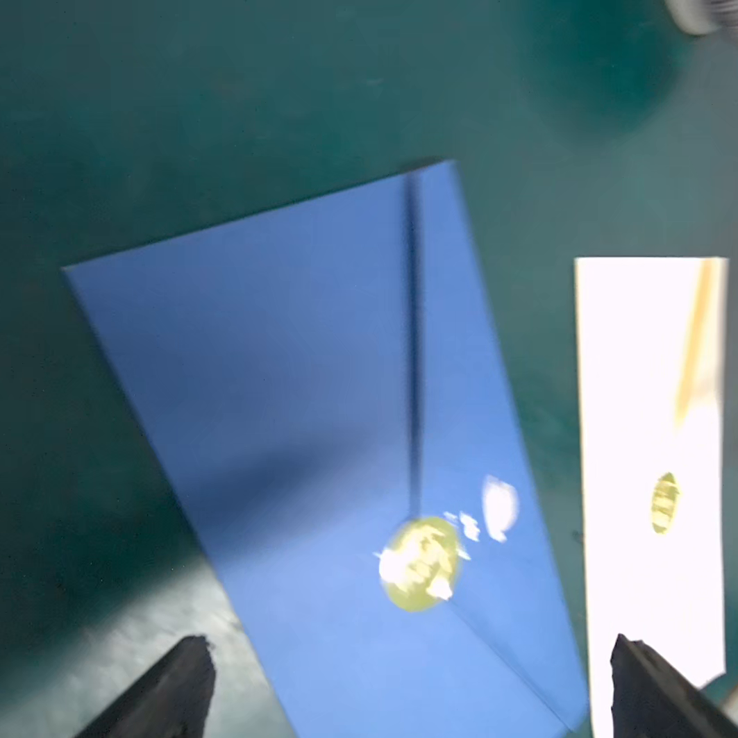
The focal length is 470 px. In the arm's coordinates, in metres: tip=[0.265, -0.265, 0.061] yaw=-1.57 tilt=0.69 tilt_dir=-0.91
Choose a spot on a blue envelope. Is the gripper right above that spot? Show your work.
Blue envelope: at (332, 403)
Spot straight below the gripper: (320, 573)
Offset right in the image: about 0.004 m
Offset up in the image: about 0.047 m
Image right, in the arm's axes = (cos(yaw), sin(yaw)) = (cos(-1.57), sin(-1.57)) = (0.001, -1.000)
Image up, in the arm's axes = (-sin(yaw), cos(yaw)) = (1.000, 0.001)
Move = offset right * image right + offset up * image up = 0.004 * (0.001, -1.000) + 0.047 * (1.000, 0.001) = (0.047, -0.004) m
Target = tip + move = (0.265, -0.265) + (0.047, -0.004) = (0.312, -0.269) m
Distance to move = sqrt(0.047^2 + (-0.004)^2) = 0.047 m
Lined up (within 0.02 m)? 0.047 >= 0.02, so no
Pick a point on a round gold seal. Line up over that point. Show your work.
Round gold seal: at (419, 563)
Spot straight below the gripper: (320, 573)
Offset right in the image: about 0.035 m
Offset up in the image: about -0.004 m
Image right, in the arm's axes = (cos(yaw), sin(yaw)) = (cos(-1.57), sin(-1.57)) = (0.001, -1.000)
Image up, in the arm's axes = (-sin(yaw), cos(yaw)) = (1.000, 0.001)
Move = offset right * image right + offset up * image up = 0.035 * (0.001, -1.000) + (-0.004) * (1.000, 0.001) = (-0.004, -0.035) m
Target = tip + move = (0.265, -0.265) + (-0.004, -0.035) = (0.261, -0.300) m
Distance to move = sqrt((-0.004)^2 + (-0.035)^2) = 0.035 m
Lined up before moving (within 0.02 m)? 0.035 >= 0.02, so no
